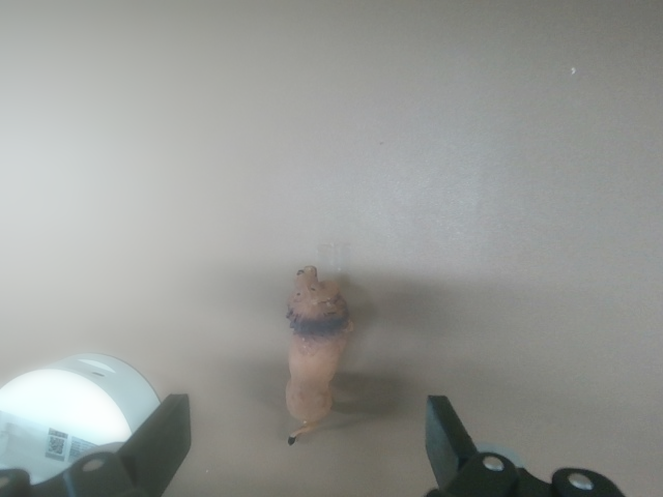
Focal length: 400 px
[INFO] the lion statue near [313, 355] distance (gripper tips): 5 cm.
